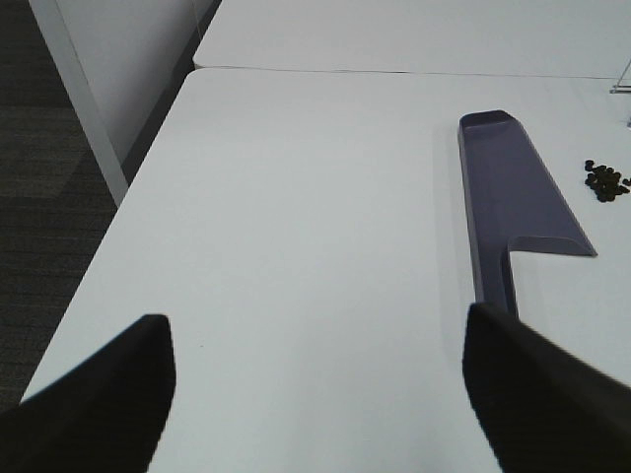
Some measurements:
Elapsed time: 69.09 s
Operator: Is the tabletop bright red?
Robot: No, the tabletop is white.
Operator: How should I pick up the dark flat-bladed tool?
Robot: Grip it by its narrow handle and keep the wide blade level as you lift.
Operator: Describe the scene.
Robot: A mostly bare white surface is seen from above, with two dark gripper fingers reaching in from the bottom edge. A dark, flat-bladed tool with a handle lies on the right, near a small cluster of dark bits. A dark grey textured area is visible beyond the surface on the left.
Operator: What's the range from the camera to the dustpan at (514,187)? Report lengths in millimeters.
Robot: 515 millimetres
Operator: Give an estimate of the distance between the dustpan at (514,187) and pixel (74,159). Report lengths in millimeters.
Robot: 1566 millimetres
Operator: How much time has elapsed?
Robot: The elapsed time is 69.09 s.
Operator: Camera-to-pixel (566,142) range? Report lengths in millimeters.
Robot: 565 millimetres
